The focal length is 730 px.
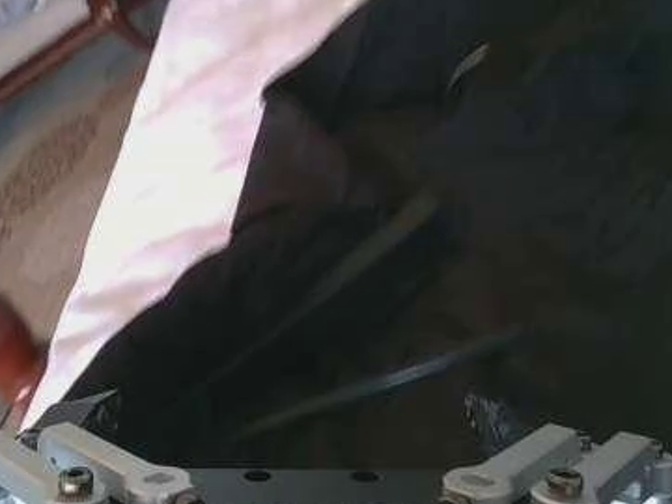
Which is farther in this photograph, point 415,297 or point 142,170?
point 142,170

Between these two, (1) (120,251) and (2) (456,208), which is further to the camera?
(1) (120,251)

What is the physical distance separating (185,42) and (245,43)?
144 millimetres

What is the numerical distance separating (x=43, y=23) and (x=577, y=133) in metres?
2.948

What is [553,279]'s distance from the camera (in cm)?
32.1

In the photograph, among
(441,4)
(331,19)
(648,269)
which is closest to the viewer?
(648,269)

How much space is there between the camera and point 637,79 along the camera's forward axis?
1.147 ft

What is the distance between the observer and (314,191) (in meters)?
0.416

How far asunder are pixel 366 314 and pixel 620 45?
17.2 cm

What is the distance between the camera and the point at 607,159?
339 millimetres

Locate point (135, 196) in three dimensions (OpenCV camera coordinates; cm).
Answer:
(-18.0, -4.9, 64.3)

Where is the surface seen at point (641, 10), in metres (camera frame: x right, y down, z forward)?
(0.141, -0.112, 0.352)

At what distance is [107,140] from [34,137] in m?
0.721

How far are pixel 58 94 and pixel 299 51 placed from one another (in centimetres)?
303.3

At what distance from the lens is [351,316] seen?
13.85 inches

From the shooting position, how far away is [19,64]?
296.2 centimetres

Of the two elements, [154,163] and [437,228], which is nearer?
[437,228]

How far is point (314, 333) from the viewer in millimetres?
350

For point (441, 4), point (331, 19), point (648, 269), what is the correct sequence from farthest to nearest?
1. point (331, 19)
2. point (441, 4)
3. point (648, 269)

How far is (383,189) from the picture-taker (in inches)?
15.64

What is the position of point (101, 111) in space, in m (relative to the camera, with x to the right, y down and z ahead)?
(-0.934, -0.564, 2.834)

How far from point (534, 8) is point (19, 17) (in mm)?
3056

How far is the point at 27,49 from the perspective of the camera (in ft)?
9.573
